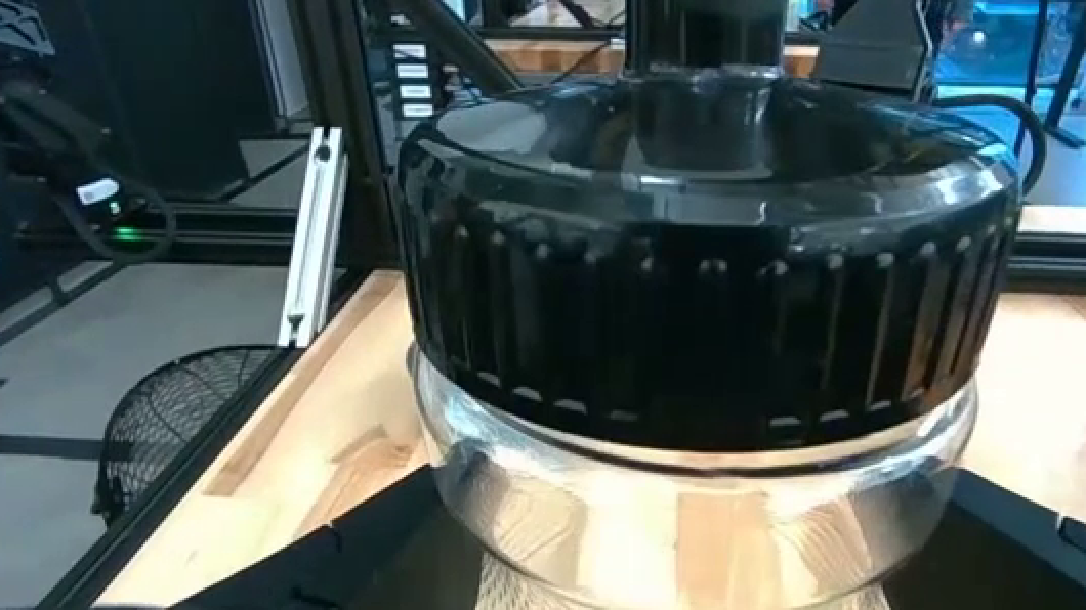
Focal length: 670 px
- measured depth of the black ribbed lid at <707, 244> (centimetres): 5
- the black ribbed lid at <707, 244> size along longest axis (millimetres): 55
